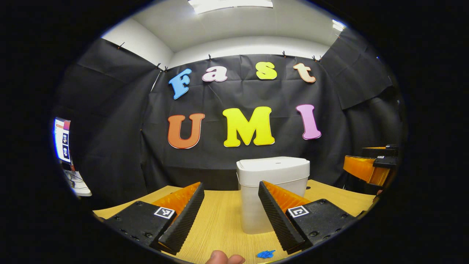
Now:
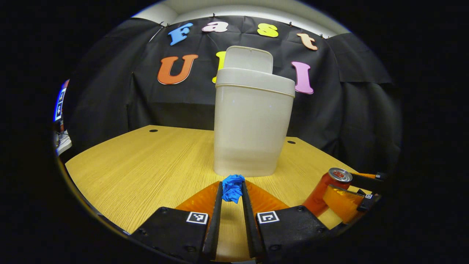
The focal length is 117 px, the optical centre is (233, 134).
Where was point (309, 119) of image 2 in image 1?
[321, 160]
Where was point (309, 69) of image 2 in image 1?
[313, 109]
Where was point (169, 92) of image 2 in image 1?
[182, 157]
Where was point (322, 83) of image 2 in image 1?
[326, 119]
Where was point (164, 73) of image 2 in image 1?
[174, 135]
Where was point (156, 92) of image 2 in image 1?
[169, 155]
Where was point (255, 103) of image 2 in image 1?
hidden
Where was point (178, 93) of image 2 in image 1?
[192, 158]
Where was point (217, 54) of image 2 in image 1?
[224, 113]
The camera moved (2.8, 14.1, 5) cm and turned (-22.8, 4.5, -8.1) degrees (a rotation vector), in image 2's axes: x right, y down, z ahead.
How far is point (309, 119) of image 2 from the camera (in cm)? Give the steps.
Same point in image 1: (321, 160)
Lens distortion: too large to triangulate
Depth by eye: about 72.6 cm
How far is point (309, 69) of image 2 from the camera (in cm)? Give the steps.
Same point in image 1: (313, 109)
Lens distortion: too large to triangulate
Depth by eye: about 61.4 cm
